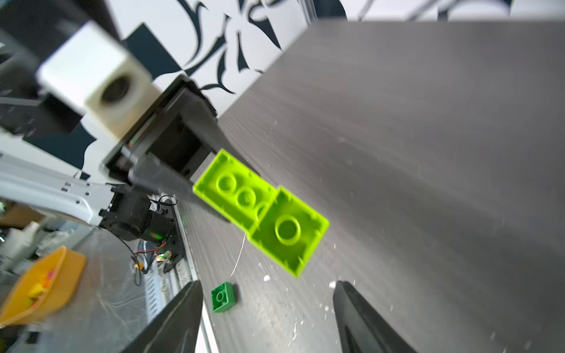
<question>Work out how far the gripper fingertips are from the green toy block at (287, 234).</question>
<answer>3.2 centimeters</answer>
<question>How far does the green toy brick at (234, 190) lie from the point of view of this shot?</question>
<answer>13.1 centimeters</answer>
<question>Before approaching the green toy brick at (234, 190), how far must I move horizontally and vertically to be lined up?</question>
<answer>2.6 centimeters to the left, 2.2 centimeters up</answer>
